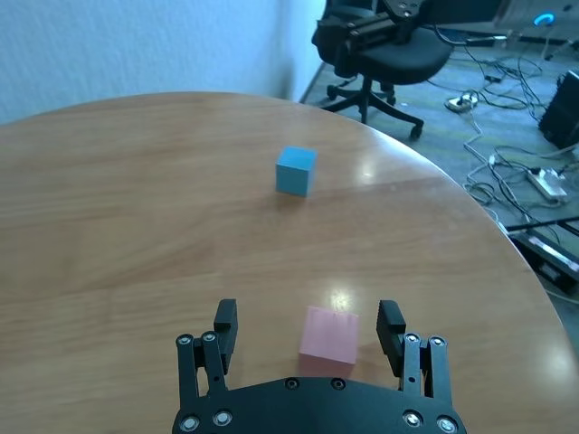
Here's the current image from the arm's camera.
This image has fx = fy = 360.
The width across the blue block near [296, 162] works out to 3.2cm.
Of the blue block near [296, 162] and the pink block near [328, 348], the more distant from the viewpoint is the blue block.
